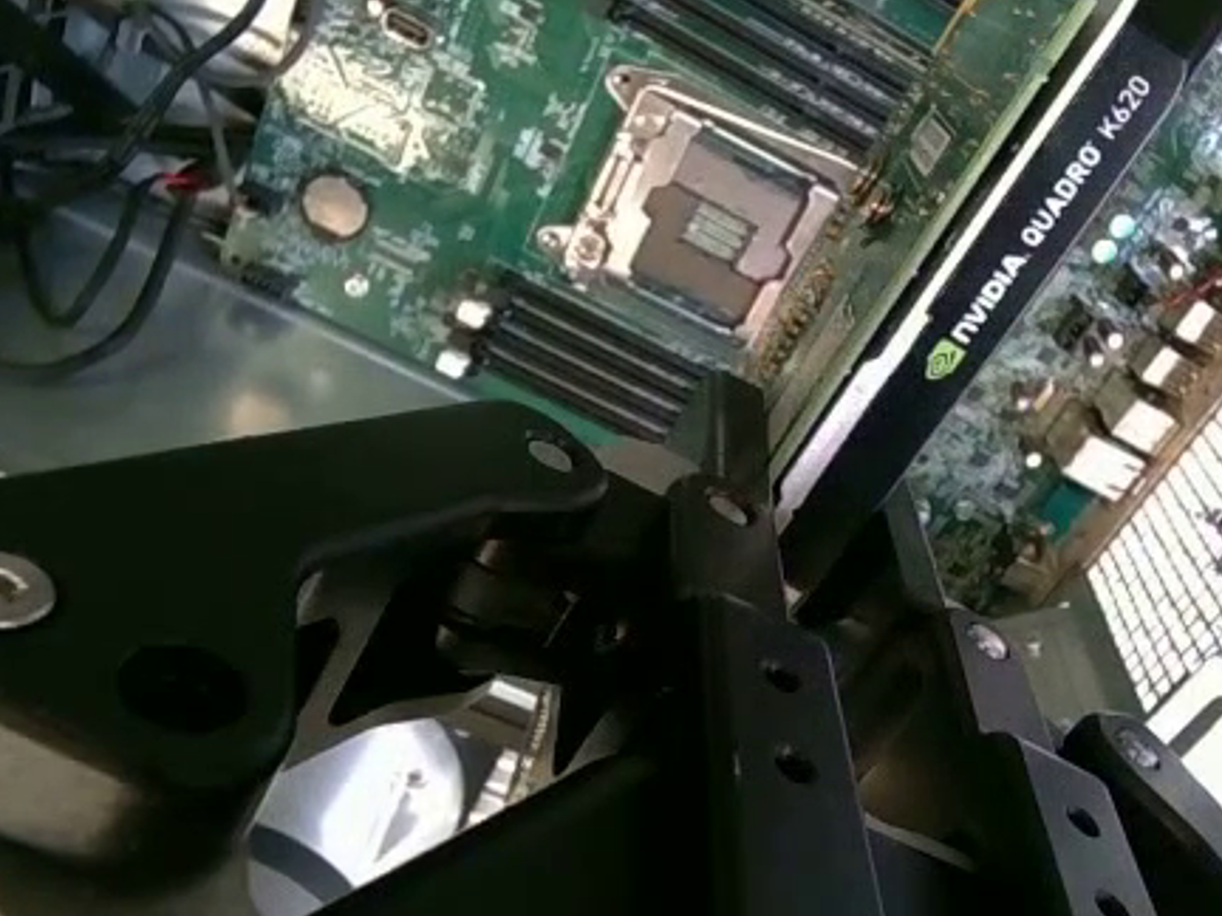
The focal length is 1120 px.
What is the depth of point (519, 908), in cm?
7.0
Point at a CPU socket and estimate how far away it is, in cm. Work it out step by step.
Position in the image: (711, 202)
Edge pixels: (650, 296), (738, 113)
Span in the image = √((738 − 650)² + (296 − 113)²) = 203 px
Actual span ≈ 6.6 cm
Distance = focal length × actual span ÷ span in the image = 1120 × 6.6 ÷ 203 = 36.4 cm
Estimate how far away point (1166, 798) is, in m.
0.105
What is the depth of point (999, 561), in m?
0.422
